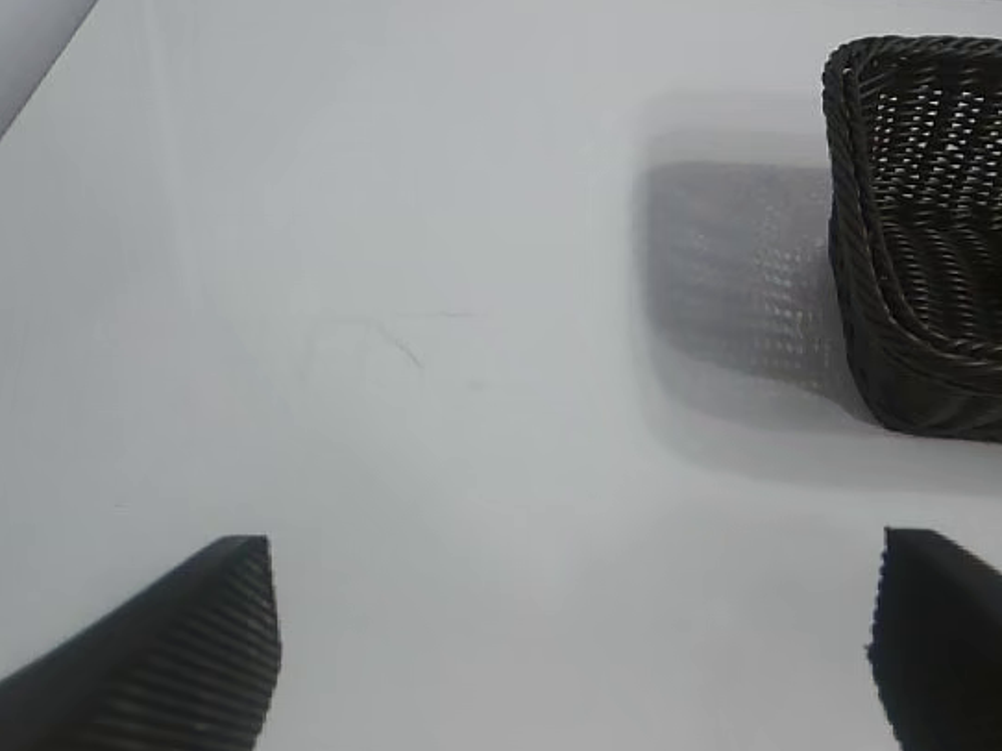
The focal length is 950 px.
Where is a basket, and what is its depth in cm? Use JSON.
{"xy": [977, 148], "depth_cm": 48.8}
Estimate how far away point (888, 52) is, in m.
0.45
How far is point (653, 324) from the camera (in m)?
0.47
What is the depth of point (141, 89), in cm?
54.6
